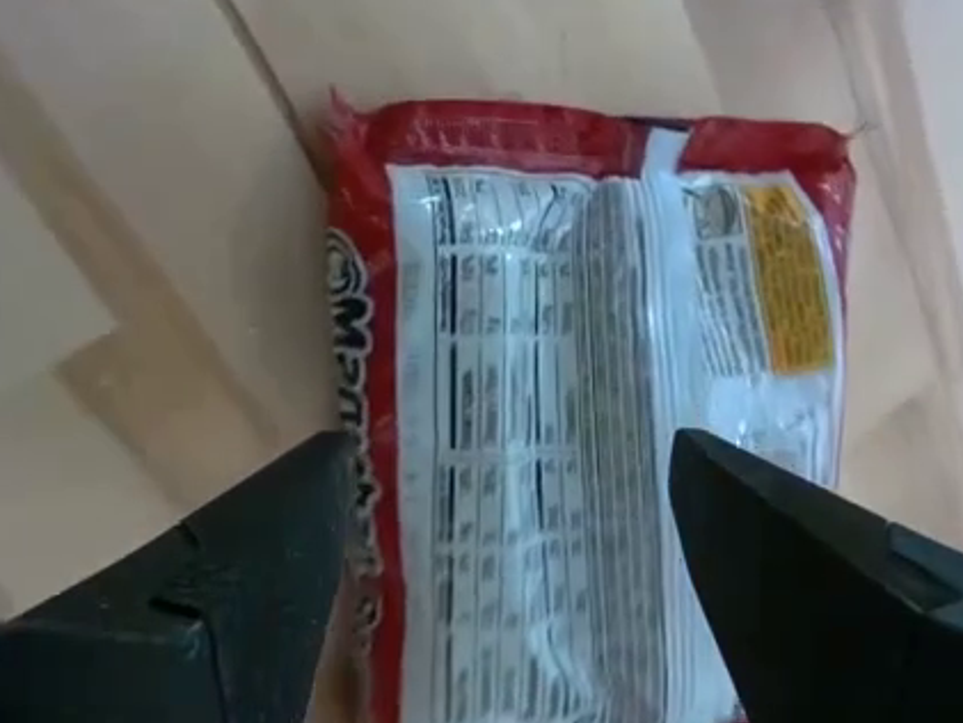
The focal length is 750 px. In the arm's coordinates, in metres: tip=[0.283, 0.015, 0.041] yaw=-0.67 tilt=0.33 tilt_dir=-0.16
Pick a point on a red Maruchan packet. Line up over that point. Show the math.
Red Maruchan packet: pixel (589, 396)
Where the gripper would land: (477, 423)
Gap right in the picture ≈ 0.022 m
Gap up in the picture ≈ 0.003 m
Picture right, in the arm's axes = (cos(yaw), sin(yaw)) = (cos(-0.67), sin(-0.67)) = (0.784, -0.621)
Picture up, in the arm's axes = (-sin(yaw), cos(yaw)) = (0.621, 0.784)
Move = gap right × picture right + gap up × picture up = 0.022 × (0.784, -0.621) + 0.003 × (0.621, 0.784) = (0.019, -0.011) m
New position = tip + move = (0.283, 0.015) + (0.019, -0.011) = (0.302, 0.004) m
Length of the move = √(0.019² + (-0.011)²) = 0.022 m
Lined up already (within 0.02 m)? 0.022 ≥ 0.02, so no
